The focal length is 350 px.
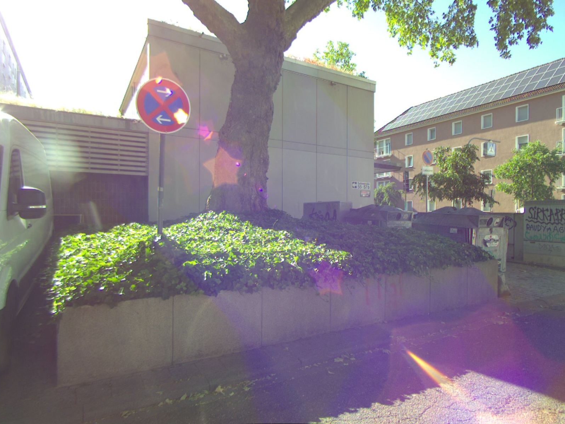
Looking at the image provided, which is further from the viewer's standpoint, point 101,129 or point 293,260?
point 101,129

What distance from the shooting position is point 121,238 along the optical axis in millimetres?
4978

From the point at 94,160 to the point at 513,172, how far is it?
85.9 feet

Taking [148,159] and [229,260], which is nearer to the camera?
[229,260]

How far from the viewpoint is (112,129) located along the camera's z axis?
10802 millimetres

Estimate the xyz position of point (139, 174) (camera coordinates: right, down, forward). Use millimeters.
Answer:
(-4818, -1217, 11786)

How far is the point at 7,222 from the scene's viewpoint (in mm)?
3386

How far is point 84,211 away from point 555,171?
29.9 m

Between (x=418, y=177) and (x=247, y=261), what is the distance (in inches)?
702

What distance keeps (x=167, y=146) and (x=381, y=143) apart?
42.0 metres

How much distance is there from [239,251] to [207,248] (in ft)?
1.26

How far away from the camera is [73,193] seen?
11.0 m

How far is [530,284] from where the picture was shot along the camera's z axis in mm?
7500

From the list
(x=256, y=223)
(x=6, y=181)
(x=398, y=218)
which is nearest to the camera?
(x=6, y=181)

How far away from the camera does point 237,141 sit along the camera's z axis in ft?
25.3

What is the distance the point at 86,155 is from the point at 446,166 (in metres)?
17.9

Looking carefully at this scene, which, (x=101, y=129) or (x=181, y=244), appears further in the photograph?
(x=101, y=129)

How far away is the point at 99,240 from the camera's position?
4778 millimetres

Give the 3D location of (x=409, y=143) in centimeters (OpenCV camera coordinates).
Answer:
(1625, -836, 4440)

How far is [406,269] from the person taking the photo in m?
5.16

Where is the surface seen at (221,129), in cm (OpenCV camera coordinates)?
(-140, -180, 798)

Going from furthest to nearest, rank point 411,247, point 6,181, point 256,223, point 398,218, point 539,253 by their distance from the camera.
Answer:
point 539,253 > point 398,218 > point 256,223 > point 411,247 > point 6,181

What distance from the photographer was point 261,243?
189 inches
